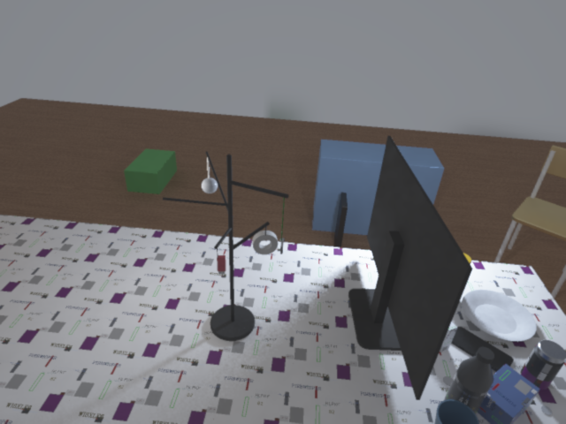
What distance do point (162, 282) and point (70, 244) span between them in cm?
38.5

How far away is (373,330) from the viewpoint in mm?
1050

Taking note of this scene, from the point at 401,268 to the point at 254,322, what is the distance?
408mm

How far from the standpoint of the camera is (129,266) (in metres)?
1.23

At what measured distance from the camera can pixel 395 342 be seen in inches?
40.22

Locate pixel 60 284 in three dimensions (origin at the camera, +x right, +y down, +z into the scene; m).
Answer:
(-0.651, 0.214, 1.147)

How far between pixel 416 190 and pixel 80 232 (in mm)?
1122

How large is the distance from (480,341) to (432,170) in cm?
191.3

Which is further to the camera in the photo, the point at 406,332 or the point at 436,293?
the point at 406,332

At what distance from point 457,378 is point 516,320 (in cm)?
43.1

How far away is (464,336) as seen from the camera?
3.457ft

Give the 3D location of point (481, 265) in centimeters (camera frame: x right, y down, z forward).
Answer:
(67.4, 18.2, 133.0)

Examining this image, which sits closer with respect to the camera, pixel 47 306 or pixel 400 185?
pixel 400 185

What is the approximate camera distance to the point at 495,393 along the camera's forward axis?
85.2cm

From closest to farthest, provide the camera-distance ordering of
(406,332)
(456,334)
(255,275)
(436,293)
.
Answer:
(436,293)
(406,332)
(456,334)
(255,275)

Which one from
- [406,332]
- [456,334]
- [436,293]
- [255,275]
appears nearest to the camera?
[436,293]

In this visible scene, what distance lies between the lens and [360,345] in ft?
3.33

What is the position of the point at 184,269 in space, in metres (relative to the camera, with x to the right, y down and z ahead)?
(-0.310, 0.182, 1.232)

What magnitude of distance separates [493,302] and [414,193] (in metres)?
0.54

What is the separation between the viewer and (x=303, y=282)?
1.21 m

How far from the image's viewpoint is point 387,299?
3.363 feet

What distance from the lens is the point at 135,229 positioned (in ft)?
4.60
